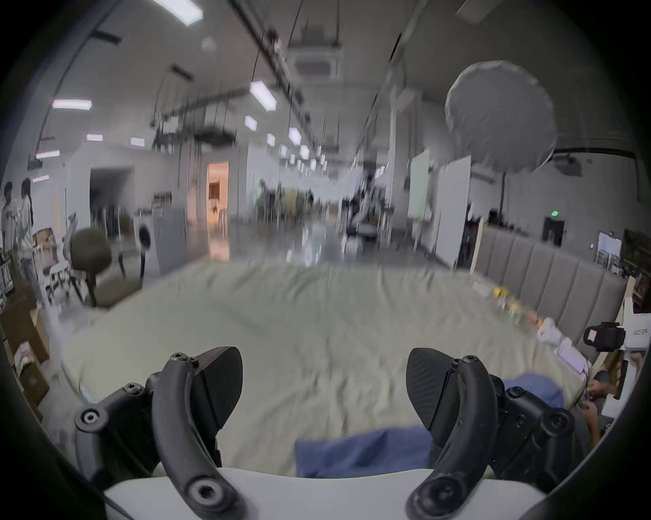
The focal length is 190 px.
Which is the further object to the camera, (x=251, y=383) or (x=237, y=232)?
(x=237, y=232)

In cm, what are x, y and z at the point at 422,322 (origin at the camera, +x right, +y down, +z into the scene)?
(35.6, 22.8, 62.8)

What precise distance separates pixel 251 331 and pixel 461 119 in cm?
171.2

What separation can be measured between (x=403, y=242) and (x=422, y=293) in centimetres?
411.7

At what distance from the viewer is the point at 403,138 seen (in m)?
5.141

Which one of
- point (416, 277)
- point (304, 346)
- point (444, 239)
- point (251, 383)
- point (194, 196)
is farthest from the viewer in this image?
point (194, 196)

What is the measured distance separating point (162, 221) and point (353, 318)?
8.212 feet

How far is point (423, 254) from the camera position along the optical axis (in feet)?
12.050

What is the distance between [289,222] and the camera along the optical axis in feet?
20.646

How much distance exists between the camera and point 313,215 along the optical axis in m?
7.580

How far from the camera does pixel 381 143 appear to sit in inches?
261.45

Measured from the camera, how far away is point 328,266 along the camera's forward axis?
1.188 m

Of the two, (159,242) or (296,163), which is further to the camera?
(296,163)

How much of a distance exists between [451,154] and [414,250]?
4.839m

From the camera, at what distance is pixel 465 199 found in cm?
232.9

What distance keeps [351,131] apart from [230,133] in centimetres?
488.2

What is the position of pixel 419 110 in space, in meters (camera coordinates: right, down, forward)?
(3.208, -5.149, 4.743)

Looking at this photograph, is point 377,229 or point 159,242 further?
point 377,229

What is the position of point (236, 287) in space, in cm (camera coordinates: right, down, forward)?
(-40.5, 12.4, 81.7)

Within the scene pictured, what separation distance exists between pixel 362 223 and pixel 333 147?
15.467 ft

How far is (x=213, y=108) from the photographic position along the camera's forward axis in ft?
16.160

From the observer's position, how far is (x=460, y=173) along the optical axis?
2377 mm

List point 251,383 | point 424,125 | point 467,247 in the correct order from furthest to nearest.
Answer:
point 424,125 → point 467,247 → point 251,383
